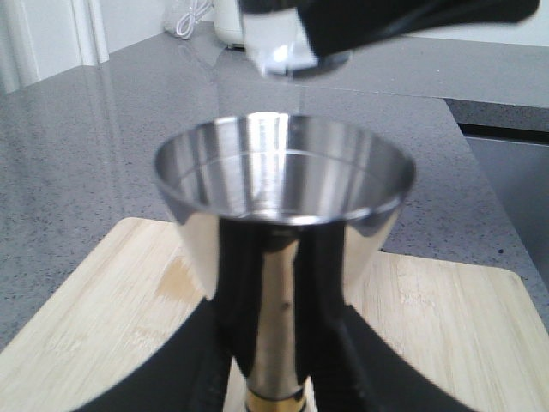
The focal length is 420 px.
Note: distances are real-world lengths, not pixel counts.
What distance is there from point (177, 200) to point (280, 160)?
0.038 metres

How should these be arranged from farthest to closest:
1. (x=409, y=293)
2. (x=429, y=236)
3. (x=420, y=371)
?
1. (x=429, y=236)
2. (x=409, y=293)
3. (x=420, y=371)

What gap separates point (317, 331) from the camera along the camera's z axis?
0.084 m

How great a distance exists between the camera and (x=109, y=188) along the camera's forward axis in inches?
15.24

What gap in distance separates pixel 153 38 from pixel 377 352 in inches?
41.48

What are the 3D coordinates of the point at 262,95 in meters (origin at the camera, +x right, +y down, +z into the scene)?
(-0.019, -0.145, 0.660)

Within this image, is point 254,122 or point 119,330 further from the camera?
point 119,330

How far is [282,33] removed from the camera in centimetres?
16.9

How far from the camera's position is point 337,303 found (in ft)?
0.262

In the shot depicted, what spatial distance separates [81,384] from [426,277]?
8.02 inches

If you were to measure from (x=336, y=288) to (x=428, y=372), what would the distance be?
0.550 feet

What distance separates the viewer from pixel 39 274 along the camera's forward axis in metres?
0.283

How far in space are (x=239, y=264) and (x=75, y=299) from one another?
0.211 meters

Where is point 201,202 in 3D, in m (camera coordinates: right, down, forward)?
(-0.016, 0.003, 0.090)

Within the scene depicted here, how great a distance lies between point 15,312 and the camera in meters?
0.253

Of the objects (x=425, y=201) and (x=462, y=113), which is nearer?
(x=425, y=201)

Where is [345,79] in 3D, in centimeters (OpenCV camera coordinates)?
(12.8, -20.0, 77.3)

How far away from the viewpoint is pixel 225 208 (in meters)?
0.096

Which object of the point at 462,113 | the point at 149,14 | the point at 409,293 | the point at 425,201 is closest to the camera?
the point at 409,293

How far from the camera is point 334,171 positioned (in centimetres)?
9.5

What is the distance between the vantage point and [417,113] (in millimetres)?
623

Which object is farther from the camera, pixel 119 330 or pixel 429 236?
pixel 429 236

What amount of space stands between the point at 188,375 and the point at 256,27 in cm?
14.6
